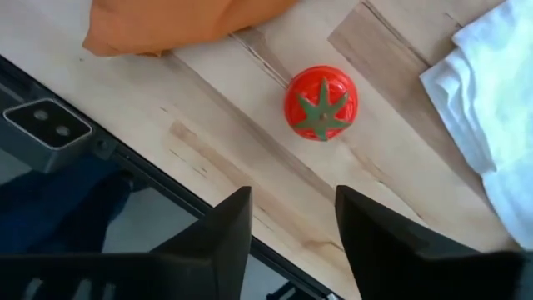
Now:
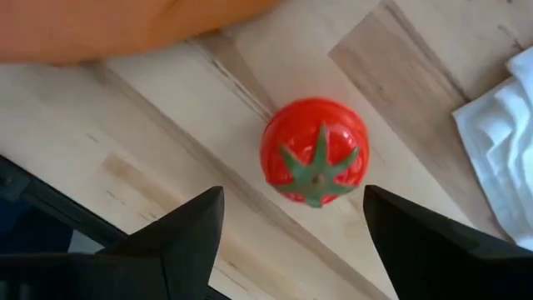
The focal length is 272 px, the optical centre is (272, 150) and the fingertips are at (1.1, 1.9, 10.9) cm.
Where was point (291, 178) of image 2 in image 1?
[305, 116]
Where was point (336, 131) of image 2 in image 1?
[333, 84]
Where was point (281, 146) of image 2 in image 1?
[298, 95]
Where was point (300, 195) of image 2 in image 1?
[311, 130]
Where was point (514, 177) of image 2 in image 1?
[471, 123]
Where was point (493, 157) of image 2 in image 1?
[452, 107]
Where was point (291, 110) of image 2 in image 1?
[303, 73]
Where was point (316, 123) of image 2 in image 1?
[319, 80]
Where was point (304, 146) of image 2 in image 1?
[312, 94]
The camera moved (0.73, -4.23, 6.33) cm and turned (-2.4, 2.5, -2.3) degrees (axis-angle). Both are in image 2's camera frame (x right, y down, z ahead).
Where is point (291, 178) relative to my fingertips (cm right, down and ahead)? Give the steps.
Same point in image 1: (305, 116)
Lens distortion: small
Corrected for the turn = (305, 116) rotated by (2.4, -2.5, 2.3) degrees = (295, 106)
Parallax in y = 106 - 178 = -72 px
Pixels from centre = 106 - 150 = -44 px
Depth = (focal length × move down - pixels from centre × move ahead) / parallax = (272 × (-4.23) - (-44) × 6.33) / (-72) = (-1150.56 - (-278.52)) / (-72) = -872.04 / (-72) = 12.1 cm
Right of the camera = (x - centre x) × depth / focal length = (291 - 272) × 12.1 / 272 = 0.8 cm
Down from the camera = (y - centre y) × depth / focal length = (178 - 150) × 12.1 / 272 = 1.2 cm
From the fingertips = (right, down, depth) - fingertips = (0.8, 1.2, 12.1) - (1.1, 1.9, 10.9) = (-0.3, -0.7, 1.2) cm
Between the fingers? maybe
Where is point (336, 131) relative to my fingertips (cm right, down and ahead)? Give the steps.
Same point in image 1: (333, 84)
Lens distortion: small
Corrected for the turn = (333, 84) rotated by (2.4, -2.5, 2.3) degrees = (324, 75)
Parallax in y = 75 - 131 = -56 px
Pixels from centre = 75 - 150 = -75 px
Depth = (focal length × move down - pixels from centre × move ahead) / parallax = (272 × (-4.23) - (-75) × 6.33) / (-56) = (-1150.56 - (-474.75)) / (-56) = -675.81 / (-56) = 12.1 cm
Right of the camera = (x - centre x) × depth / focal length = (336 - 272) × 12.1 / 272 = 2.8 cm
Down from the camera = (y - centre y) × depth / focal length = (131 - 150) × 12.1 / 272 = -0.8 cm
From the fingertips = (right, down, depth) - fingertips = (2.8, -0.8, 12.1) - (1.1, 1.9, 10.9) = (1.7, -2.7, 1.2) cm
Between the fingers? no
